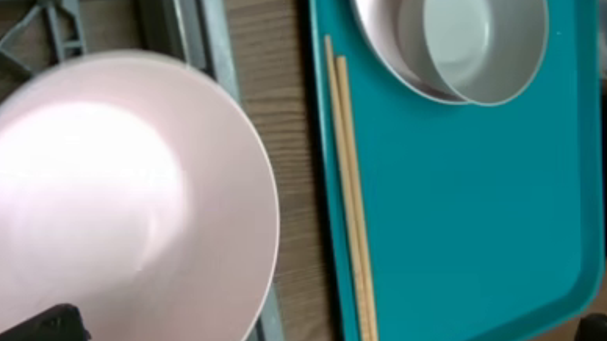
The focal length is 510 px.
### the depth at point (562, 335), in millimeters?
Looks like 495 millimeters.

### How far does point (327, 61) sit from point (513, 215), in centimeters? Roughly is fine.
About 23 centimeters.

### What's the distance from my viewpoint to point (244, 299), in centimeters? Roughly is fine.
The depth is 20 centimeters.

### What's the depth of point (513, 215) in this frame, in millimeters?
It's roughly 447 millimeters from the lens.

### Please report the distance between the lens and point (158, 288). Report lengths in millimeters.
204 millimeters.

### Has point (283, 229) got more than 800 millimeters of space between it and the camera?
No.

